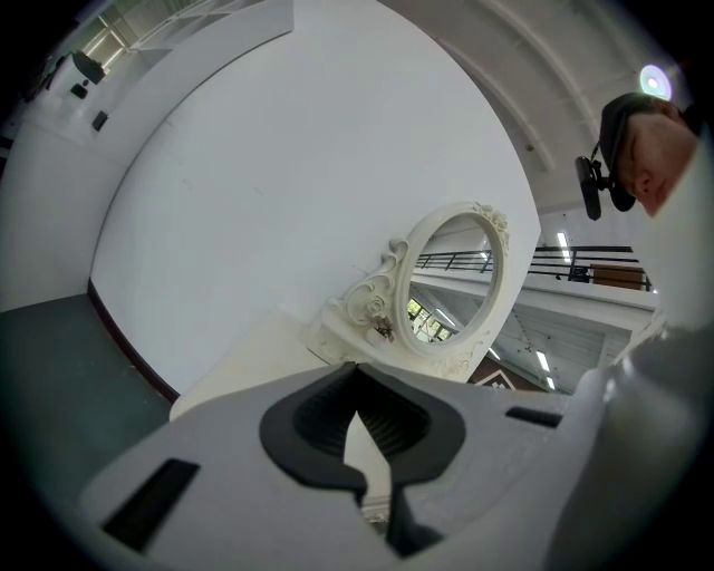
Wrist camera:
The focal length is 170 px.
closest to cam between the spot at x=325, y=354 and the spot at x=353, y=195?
The spot at x=325, y=354.

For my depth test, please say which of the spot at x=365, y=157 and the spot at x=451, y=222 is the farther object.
The spot at x=451, y=222.

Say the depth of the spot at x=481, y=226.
637 mm.

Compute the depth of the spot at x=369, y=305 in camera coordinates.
513 mm.

